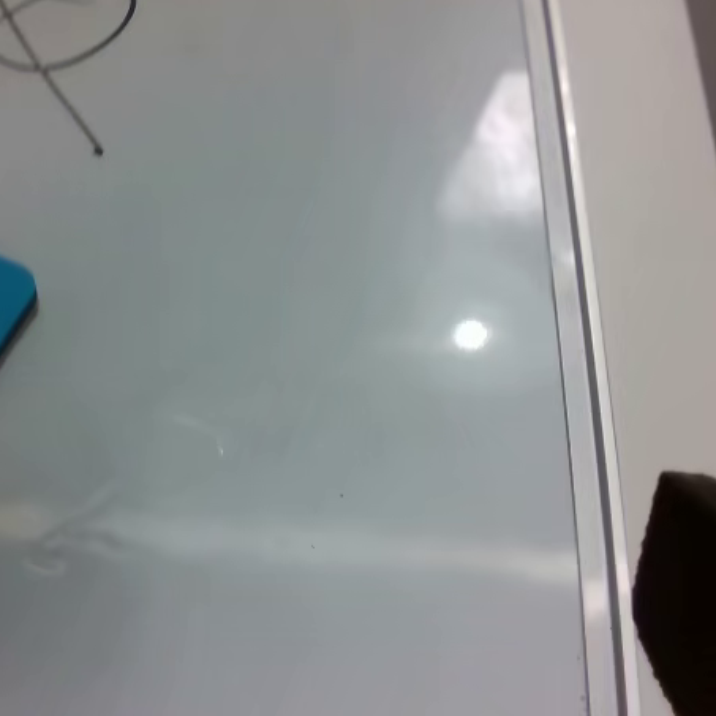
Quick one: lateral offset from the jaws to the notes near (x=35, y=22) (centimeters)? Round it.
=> left by 9
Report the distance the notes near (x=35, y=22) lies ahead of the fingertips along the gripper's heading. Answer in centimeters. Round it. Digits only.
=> 36
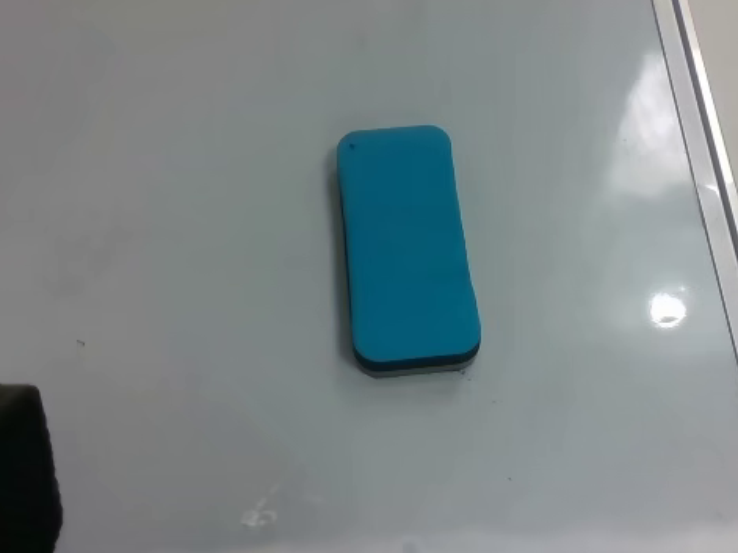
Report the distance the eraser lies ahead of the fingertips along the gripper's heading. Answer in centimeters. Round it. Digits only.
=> 30
